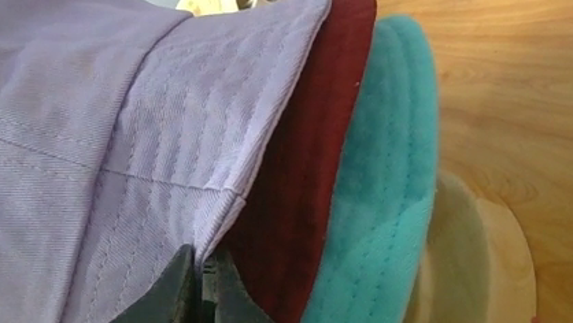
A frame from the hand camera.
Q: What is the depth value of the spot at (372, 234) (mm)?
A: Depth: 149 mm.
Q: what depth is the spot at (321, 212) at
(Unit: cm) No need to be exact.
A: Somewhere near 14 cm.
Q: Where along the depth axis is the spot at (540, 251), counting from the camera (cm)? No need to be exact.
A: It's 23 cm away.
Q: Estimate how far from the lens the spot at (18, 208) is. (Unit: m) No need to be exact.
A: Around 0.16 m.
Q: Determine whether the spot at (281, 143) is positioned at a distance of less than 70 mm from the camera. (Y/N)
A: N.
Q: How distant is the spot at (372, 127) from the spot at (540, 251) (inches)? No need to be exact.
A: The distance is about 4 in.
